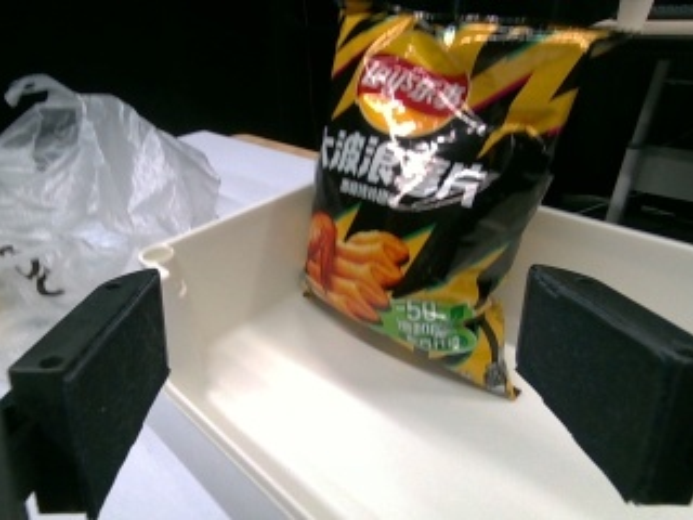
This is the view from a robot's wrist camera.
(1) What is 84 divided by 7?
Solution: It's 12.
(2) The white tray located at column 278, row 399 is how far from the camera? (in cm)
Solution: Approximately 26 centimeters
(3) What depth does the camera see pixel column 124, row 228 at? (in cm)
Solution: Approximately 29 centimeters
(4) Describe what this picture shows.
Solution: A black and yellow chip bag stands upright in a white bin between two dark gripper fingers, with a crumpled clear plastic bag off to the left.
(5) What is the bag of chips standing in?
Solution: It is standing in a white, shallow open container.
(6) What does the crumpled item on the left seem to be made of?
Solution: It seems to be made of thin, see-through plastic.
